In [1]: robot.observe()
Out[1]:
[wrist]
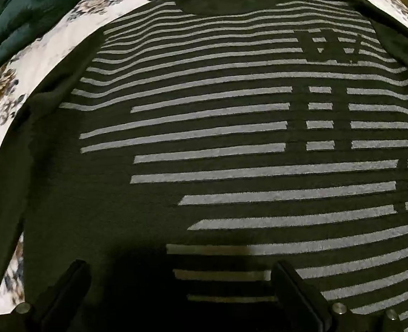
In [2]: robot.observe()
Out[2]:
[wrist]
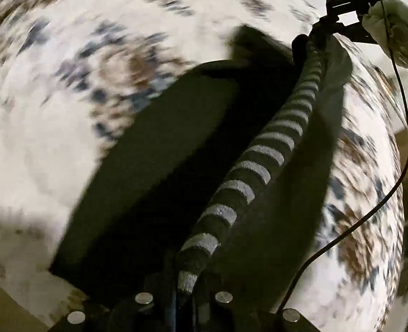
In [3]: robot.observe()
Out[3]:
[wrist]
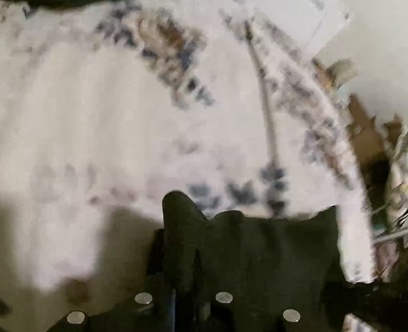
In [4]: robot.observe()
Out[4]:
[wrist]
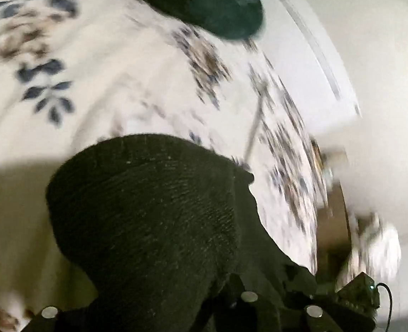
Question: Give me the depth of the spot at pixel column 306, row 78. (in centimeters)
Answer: 122.4 cm

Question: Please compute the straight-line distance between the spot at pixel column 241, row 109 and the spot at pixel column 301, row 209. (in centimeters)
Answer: 38.7 cm

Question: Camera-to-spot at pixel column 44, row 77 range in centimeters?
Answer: 14.9 cm

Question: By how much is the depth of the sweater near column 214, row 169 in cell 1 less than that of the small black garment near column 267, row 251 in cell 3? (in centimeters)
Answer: 2.5 cm

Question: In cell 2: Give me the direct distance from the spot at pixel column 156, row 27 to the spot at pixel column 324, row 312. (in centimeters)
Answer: 52.3 cm

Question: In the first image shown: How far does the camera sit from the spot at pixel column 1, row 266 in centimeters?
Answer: 16.9 cm

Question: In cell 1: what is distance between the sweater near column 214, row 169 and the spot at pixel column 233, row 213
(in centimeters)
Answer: 3.4 cm

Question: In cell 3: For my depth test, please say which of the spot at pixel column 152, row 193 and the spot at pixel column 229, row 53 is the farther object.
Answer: The spot at pixel column 229, row 53

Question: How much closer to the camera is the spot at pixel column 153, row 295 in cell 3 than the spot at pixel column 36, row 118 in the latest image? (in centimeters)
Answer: 6.4 cm

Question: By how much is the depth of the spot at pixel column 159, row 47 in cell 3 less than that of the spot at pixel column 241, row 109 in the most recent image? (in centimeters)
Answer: 23.1 cm

